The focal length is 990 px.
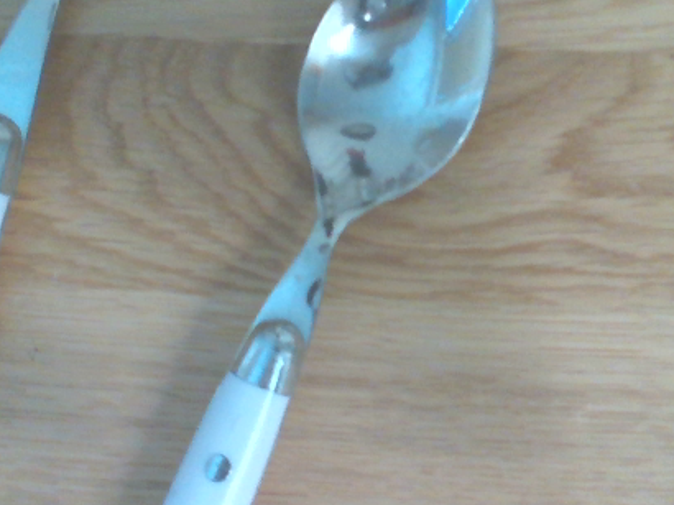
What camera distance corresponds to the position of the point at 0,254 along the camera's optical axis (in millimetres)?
194

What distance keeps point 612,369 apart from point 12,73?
0.421 ft

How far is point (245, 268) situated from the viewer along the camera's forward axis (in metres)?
0.195

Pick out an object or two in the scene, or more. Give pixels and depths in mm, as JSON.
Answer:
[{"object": "spoon", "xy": [334, 232], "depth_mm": 189}]

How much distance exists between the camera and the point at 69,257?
195 mm

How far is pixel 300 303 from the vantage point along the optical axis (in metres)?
0.184

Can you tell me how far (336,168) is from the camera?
0.612 ft

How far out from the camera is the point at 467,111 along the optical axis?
18.4cm

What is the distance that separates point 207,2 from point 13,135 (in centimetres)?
4.6

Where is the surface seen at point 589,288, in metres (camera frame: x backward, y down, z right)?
(-0.197, 0.007, 0.049)

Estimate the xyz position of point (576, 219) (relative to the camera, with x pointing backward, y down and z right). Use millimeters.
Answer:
(-197, -6, 47)

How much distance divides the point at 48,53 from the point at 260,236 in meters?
0.056

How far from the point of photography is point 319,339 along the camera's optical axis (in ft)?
0.640

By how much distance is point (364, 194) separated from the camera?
0.613ft
